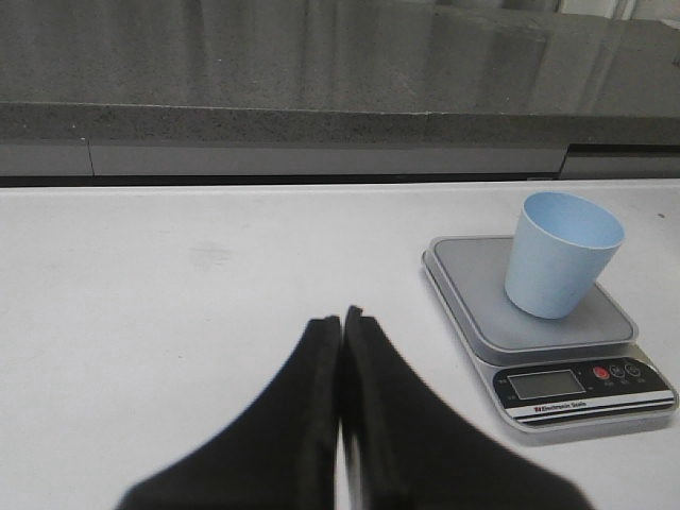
**Question:** Determine the distance from the scale at x=575, y=371 to the cup at x=546, y=241.
**Answer:** 4.2 inches.

**Question:** Roughly how long would you say the cup is?
**Answer:** 4.0 inches.

